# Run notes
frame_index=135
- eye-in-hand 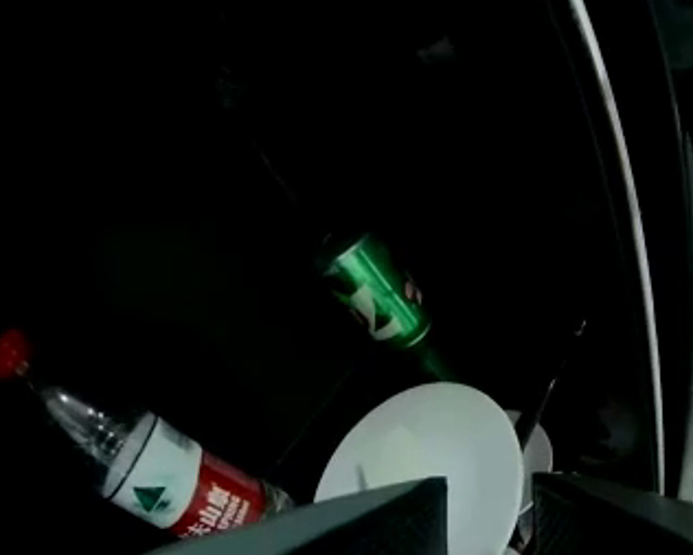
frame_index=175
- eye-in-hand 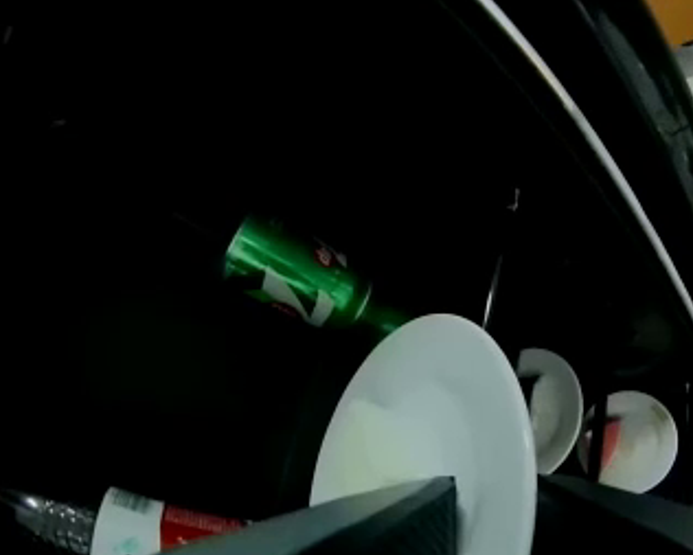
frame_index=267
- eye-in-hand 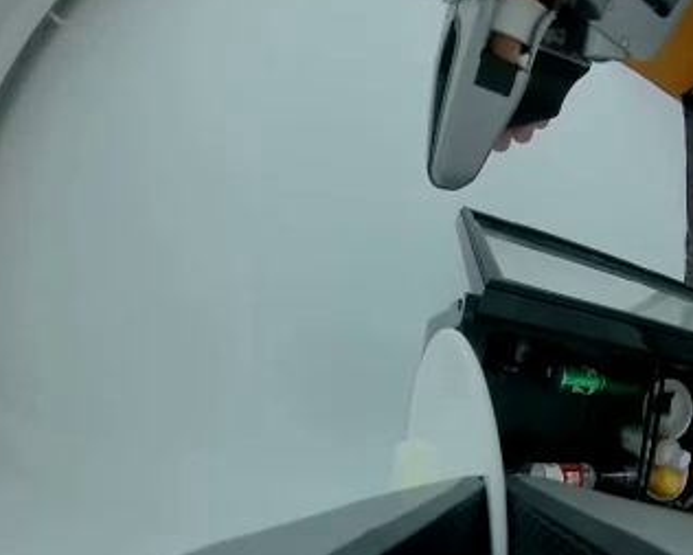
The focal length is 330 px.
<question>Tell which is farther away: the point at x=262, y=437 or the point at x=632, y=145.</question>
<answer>The point at x=632, y=145.</answer>
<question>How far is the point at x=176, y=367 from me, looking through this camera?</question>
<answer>83.2 centimetres.</answer>
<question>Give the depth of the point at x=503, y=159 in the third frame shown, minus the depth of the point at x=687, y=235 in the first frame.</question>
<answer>77.5 centimetres.</answer>
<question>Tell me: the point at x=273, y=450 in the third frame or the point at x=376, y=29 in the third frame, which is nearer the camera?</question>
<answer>The point at x=273, y=450 in the third frame.</answer>
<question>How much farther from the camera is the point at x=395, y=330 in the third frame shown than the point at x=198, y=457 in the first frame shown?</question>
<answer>60.0 centimetres.</answer>
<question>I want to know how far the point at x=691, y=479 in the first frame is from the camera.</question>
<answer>24.6 centimetres.</answer>
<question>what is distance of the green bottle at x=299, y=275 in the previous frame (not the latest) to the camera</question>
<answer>26.2 centimetres.</answer>
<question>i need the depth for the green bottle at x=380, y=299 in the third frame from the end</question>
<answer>28.8 centimetres.</answer>
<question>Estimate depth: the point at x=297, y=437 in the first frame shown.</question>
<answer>33.0 centimetres.</answer>
